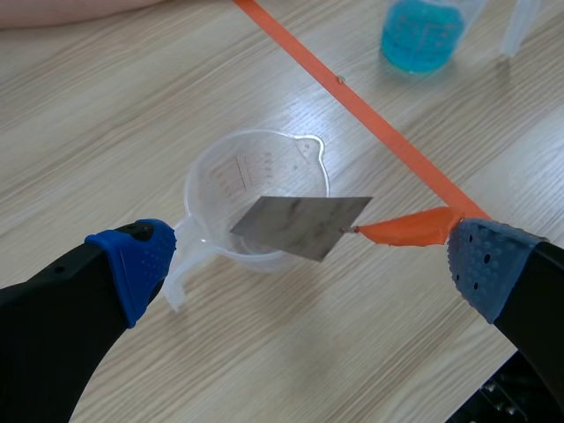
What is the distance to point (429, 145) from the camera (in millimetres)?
328

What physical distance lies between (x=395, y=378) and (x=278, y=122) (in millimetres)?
250

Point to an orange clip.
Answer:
[409, 230]

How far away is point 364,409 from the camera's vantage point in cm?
25.1

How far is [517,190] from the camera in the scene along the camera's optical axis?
0.308 m

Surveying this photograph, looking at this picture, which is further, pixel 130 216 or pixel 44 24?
pixel 44 24

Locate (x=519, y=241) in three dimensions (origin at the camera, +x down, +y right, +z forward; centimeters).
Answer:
(0.6, 5.6, 8.1)

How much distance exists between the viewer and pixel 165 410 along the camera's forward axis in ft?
0.841

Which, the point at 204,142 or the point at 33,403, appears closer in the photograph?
the point at 33,403

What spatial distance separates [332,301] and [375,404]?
8.0 centimetres

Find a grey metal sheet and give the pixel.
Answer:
(300, 225)

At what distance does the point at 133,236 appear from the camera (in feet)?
0.296

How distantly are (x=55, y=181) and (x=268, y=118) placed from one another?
0.706ft

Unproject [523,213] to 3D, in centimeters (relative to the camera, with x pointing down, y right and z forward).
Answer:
(-0.4, 20.8, 30.0)

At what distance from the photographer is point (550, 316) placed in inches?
2.97

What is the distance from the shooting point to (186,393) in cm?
26.0

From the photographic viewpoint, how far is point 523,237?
0.083m

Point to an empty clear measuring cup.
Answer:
(256, 190)

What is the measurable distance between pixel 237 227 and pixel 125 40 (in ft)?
0.890

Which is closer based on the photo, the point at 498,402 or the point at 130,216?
the point at 498,402
